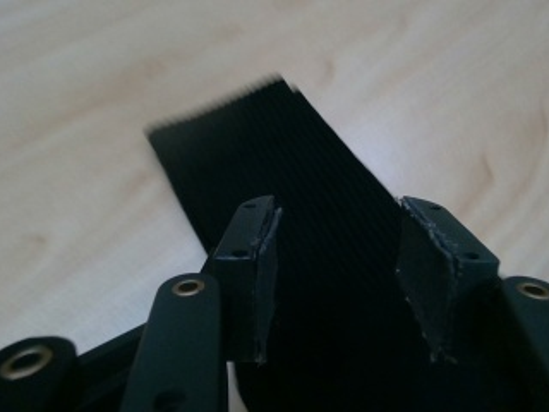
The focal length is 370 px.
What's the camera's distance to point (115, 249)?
16.0 cm.
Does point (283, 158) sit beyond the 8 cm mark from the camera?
yes
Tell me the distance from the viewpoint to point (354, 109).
It's roughly 19.4 cm from the lens.
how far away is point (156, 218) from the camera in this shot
About 16.6 cm.
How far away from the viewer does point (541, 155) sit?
Roughly 17.7 cm from the viewpoint.
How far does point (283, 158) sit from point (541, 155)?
12.9 cm or so.
